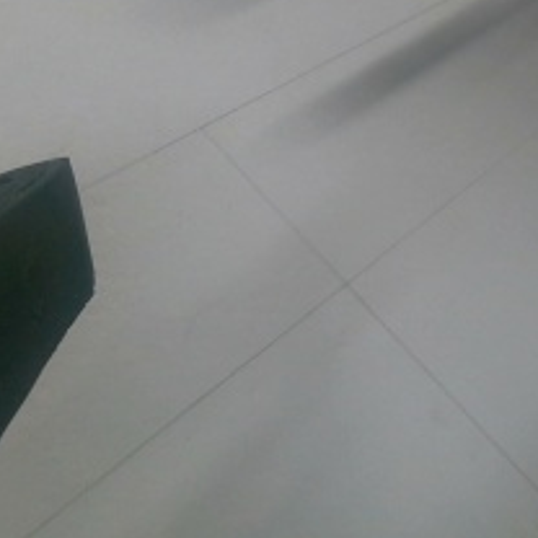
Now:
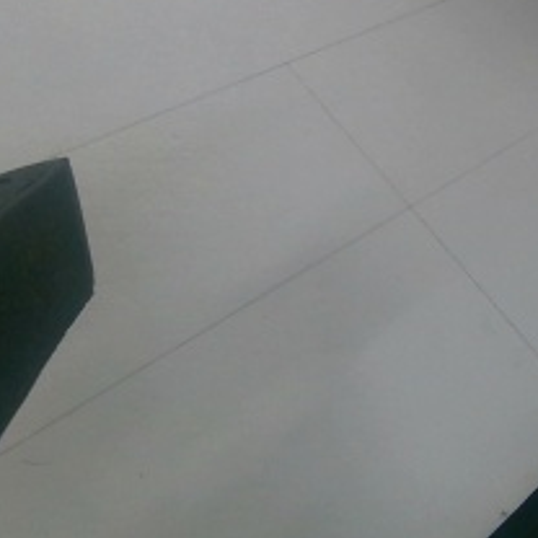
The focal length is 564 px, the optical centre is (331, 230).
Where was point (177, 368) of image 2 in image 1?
[85, 520]
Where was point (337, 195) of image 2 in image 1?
[262, 280]
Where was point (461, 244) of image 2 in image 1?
[403, 322]
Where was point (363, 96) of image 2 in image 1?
[286, 159]
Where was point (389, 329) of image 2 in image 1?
[329, 436]
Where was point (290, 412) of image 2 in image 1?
out of view
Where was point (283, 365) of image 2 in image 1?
[210, 498]
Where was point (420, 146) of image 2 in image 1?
[352, 211]
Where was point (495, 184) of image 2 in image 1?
[436, 247]
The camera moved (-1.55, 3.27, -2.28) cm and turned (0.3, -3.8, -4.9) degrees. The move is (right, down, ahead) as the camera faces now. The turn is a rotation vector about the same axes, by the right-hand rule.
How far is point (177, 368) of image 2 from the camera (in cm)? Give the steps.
Match in image 1: (85, 520)
Lens distortion: small
Corrected for the turn = (85, 520) rotated by (-0.3, 3.8, 4.9) degrees = (105, 496)
Shift in y = 496 - 368 = 128 px
Pixels from centre = 496 - 230 = 266 px
Depth = (focal length · move down - pixels from centre · move ahead) / shift = (564 · 3.27 - 266 · (-2.28)) / 128 = (1844.28 - (-606.48)) / 128 = 2450.76 / 128 = 19.1 cm
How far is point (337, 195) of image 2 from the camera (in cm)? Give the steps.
Match in image 1: (262, 280)
Lens distortion: small
Corrected for the turn = (262, 280) rotated by (-0.3, 3.8, 4.9) degrees = (296, 278)
Shift in y = 278 - 195 = 83 px
Pixels from centre = 278 - 230 = 48 px
Depth = (focal length · move down - pixels from centre · move ahead) / shift = (564 · 3.27 - 48 · (-2.28)) / 83 = (1844.28 - (-109.44)) / 83 = 1953.72 / 83 = 23.5 cm
